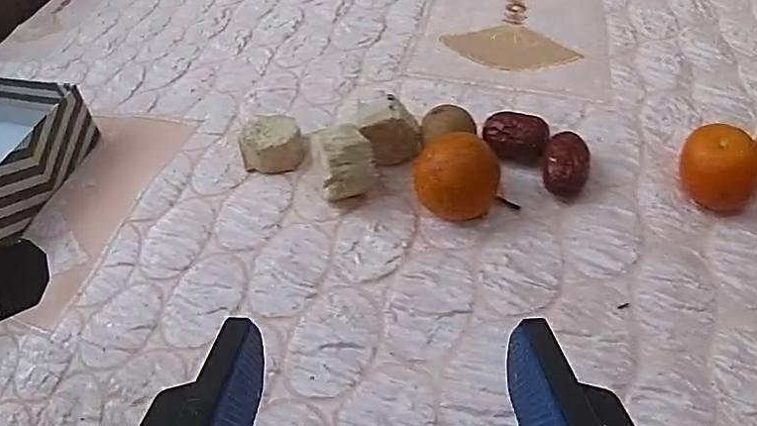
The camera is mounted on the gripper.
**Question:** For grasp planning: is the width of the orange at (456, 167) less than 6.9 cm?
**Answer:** yes

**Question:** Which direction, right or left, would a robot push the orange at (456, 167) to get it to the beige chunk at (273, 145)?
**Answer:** left

